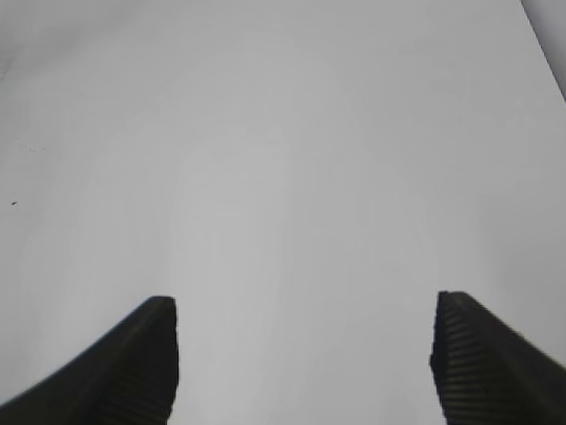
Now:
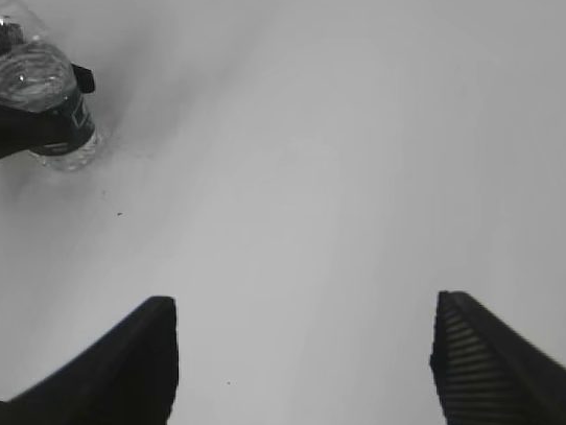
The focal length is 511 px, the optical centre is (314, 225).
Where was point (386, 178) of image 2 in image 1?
[296, 139]
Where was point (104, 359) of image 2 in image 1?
on the gripper
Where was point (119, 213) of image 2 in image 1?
[15, 202]
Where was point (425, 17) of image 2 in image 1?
[311, 13]
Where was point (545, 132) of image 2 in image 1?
[436, 88]
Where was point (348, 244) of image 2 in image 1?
[266, 200]
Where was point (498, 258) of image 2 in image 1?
[414, 192]
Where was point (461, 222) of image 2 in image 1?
[373, 168]
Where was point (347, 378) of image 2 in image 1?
[282, 320]
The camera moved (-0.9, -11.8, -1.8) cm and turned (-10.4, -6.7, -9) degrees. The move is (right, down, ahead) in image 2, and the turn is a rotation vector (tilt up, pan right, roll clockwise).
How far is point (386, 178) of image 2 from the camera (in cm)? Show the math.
Same point in image 1: (296, 139)
Lens distortion: small
Without the rotation = (296, 139) rotated by (10.4, 6.7, 9) degrees = (378, 42)
Disparity in y = 42 − 178 = -136 px
Pixels from centre = 42 − 225 = -183 px
Depth = (focal length × move down − pixels from centre × move ahead) / disparity = (511 × (-11.8) − (-183) × (-1.8)) / (-136) = (-6029.8 − 329.4) / (-136) = -6359.2 / (-136) = 46.8 cm
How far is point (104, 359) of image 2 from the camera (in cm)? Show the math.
Same point in image 1: it moves with the camera, so can't triangulate
Depth ≈ 8.8 cm
